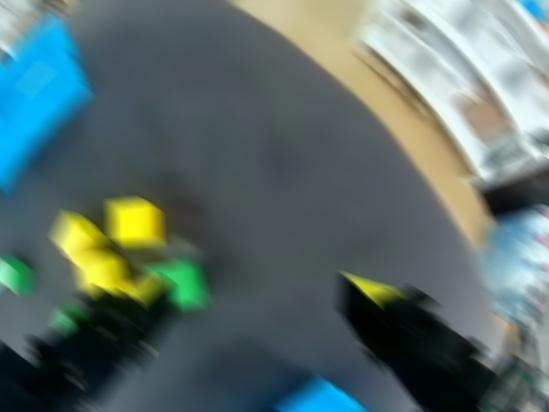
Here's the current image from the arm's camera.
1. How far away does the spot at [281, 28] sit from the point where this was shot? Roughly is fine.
1088 mm
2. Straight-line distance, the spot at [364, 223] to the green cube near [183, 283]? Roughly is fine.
149 mm
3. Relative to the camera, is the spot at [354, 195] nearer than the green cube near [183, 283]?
No
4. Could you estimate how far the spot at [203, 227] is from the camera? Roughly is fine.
179 mm
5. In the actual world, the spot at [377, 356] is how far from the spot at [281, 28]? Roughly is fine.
1490 mm
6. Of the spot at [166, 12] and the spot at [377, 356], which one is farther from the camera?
The spot at [166, 12]
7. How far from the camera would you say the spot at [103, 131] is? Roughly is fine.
182 mm
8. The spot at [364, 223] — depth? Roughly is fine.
191 mm
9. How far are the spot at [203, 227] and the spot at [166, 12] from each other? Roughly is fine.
295 mm
